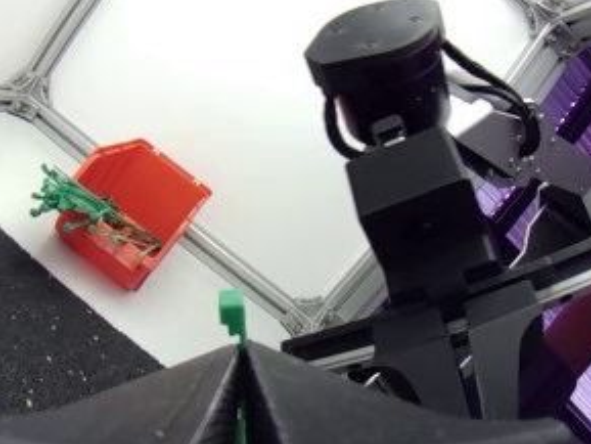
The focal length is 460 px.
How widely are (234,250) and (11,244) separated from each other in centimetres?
45.1

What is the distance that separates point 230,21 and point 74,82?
0.312m

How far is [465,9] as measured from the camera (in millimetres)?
743

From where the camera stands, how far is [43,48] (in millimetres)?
725

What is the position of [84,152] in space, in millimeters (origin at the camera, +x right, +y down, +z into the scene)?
(-376, -128, 767)

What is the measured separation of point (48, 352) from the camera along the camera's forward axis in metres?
0.344

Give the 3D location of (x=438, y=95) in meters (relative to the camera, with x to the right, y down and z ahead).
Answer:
(0.068, -0.059, 0.206)

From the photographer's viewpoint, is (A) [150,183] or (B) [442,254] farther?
(A) [150,183]

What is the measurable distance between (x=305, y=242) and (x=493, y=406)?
682mm

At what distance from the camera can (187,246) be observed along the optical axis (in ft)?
2.594

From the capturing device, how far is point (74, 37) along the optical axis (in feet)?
2.458

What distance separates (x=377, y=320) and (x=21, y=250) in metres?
0.397

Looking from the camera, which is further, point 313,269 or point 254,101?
point 313,269

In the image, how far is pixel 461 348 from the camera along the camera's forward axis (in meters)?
0.174

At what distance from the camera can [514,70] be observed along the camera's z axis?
74.0cm

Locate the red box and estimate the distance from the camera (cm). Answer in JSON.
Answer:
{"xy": [133, 203], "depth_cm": 69.4}

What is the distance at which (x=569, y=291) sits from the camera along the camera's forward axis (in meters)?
0.170

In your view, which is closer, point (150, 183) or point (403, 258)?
point (403, 258)
